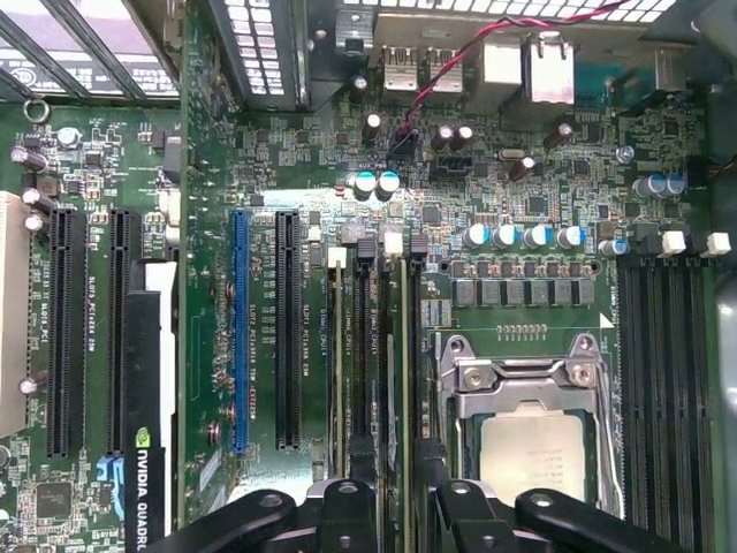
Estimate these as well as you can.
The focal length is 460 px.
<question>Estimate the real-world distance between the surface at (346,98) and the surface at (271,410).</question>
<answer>About 0.129 m.</answer>
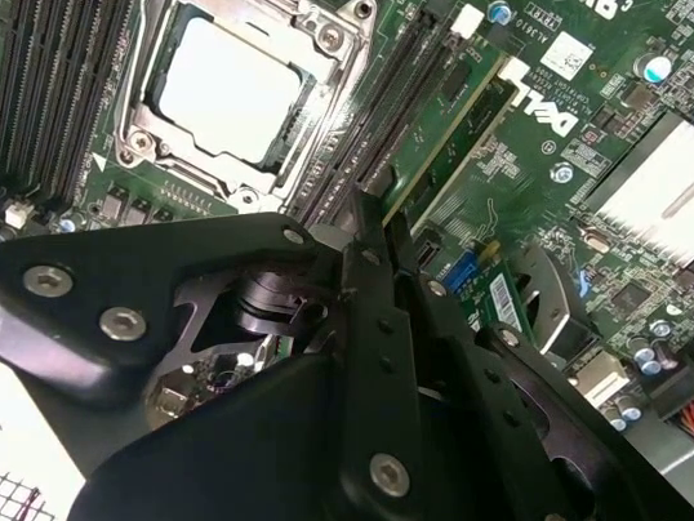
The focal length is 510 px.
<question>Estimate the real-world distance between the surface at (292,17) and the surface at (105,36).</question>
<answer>About 0.070 m.</answer>
